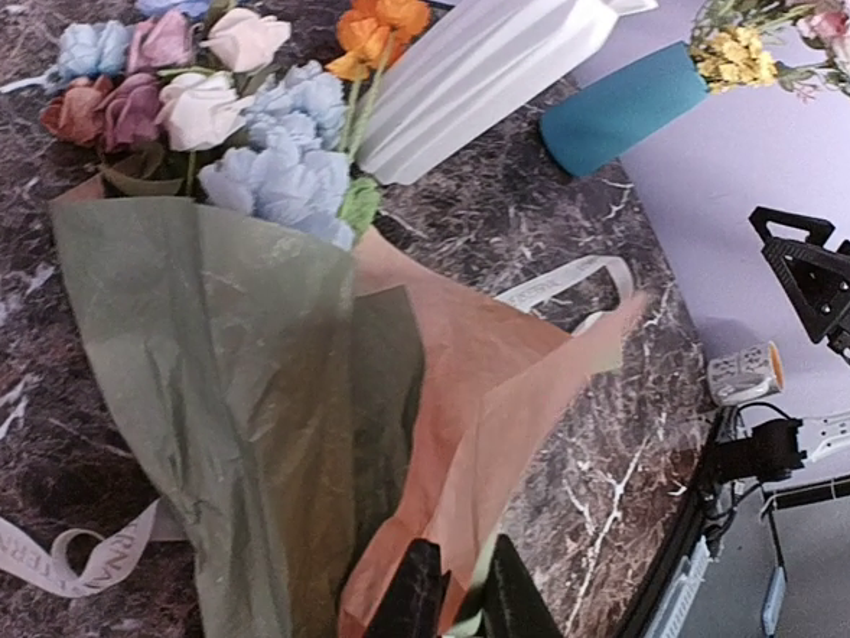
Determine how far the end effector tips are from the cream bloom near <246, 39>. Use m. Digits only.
0.286
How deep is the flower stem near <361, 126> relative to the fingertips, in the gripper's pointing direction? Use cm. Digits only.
29.2
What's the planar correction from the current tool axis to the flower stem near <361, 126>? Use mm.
67 left and 59 up
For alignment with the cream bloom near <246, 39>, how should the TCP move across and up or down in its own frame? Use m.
0.124 left and 0.122 up
